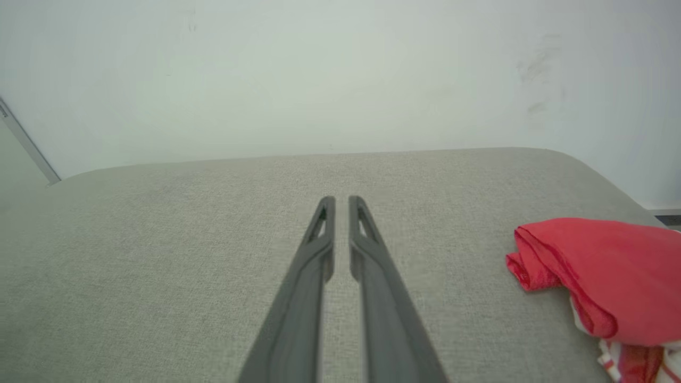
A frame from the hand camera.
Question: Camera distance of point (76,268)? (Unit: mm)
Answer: About 298 millimeters.

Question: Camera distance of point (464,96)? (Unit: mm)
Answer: About 573 millimeters.

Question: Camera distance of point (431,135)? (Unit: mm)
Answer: About 629 millimeters.

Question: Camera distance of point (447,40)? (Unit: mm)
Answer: About 523 millimeters.

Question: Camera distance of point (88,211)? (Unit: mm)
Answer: About 406 millimeters.

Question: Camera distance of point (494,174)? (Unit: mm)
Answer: About 386 millimeters.

